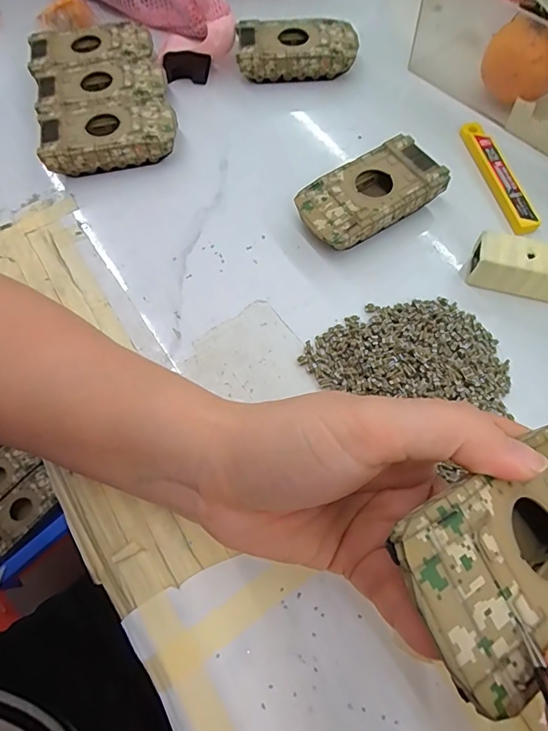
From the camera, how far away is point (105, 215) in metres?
0.323

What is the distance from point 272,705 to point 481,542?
13.9 cm

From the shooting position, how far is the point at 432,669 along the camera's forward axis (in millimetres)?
201

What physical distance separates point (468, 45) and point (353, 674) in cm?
49.3

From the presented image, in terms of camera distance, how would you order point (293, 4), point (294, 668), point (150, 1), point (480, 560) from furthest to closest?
point (293, 4), point (150, 1), point (294, 668), point (480, 560)

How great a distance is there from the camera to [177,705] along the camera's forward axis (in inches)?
7.81

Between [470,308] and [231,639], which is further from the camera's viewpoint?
[470,308]

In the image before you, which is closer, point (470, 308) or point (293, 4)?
point (470, 308)

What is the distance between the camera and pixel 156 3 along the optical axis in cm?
39.2

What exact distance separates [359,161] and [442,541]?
25.9 cm

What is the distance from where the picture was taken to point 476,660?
0.109 metres

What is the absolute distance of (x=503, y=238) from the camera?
0.885 feet

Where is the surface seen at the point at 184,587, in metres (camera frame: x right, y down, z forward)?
(-0.043, 0.108, 0.216)

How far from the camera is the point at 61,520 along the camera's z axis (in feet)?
1.491

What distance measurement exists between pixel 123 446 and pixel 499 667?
14.0 centimetres

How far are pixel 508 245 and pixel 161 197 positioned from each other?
0.782 ft

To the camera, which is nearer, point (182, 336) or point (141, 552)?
point (141, 552)

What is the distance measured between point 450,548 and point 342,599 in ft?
0.376

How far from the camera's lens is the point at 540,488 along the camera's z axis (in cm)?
14.8

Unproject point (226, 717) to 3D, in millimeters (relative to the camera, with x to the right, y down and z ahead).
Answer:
(-21, 155, 196)

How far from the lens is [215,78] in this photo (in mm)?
385

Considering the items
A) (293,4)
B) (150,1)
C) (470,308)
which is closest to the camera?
(470,308)

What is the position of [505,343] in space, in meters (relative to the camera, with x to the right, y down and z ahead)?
(0.140, -0.013, 0.268)
